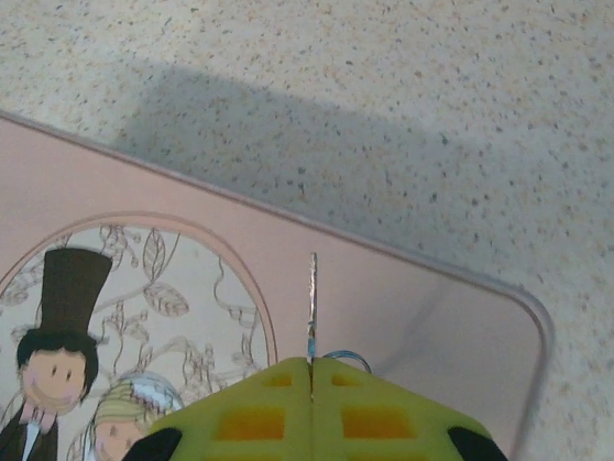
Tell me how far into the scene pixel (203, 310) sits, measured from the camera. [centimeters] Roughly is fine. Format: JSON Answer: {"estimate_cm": 14}
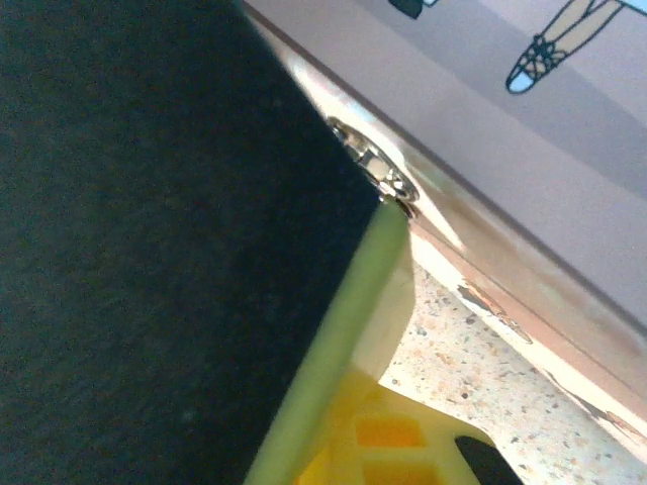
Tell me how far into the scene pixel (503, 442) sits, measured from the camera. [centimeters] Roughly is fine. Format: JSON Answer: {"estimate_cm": 14}
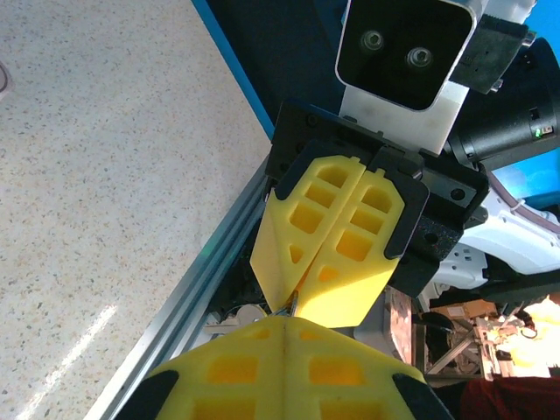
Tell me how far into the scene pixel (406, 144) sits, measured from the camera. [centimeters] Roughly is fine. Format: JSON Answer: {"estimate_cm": 17}
